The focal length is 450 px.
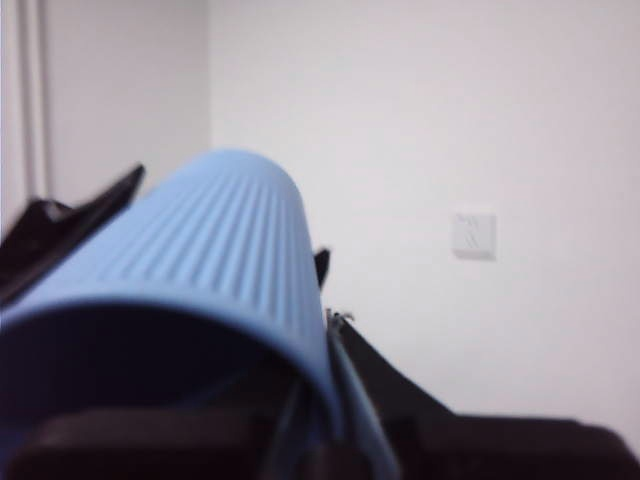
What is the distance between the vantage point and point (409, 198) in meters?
0.984

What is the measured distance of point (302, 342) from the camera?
8.8cm

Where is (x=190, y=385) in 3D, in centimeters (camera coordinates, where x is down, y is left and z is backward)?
(5.0, 4.6, -15.3)

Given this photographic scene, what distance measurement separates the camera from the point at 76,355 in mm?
129

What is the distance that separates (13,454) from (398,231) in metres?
0.934

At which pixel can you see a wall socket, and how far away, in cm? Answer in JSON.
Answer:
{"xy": [473, 235], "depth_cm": 91.3}

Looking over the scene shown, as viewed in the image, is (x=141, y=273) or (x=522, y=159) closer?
(x=141, y=273)

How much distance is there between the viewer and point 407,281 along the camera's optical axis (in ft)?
3.304

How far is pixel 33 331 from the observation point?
0.380 feet

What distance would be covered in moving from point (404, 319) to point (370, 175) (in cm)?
33.6

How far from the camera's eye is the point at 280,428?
0.235 ft

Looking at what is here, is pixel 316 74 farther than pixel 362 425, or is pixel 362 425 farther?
pixel 316 74

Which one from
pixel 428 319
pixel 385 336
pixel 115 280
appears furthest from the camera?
pixel 385 336

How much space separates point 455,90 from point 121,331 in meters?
0.894

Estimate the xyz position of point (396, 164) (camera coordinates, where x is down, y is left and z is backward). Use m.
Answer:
(-0.163, -0.150, -0.990)

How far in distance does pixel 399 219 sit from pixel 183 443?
3.170 feet

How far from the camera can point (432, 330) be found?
0.984 m

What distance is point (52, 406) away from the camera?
0.121 metres

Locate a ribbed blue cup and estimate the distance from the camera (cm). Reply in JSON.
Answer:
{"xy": [210, 250], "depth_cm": 9.7}
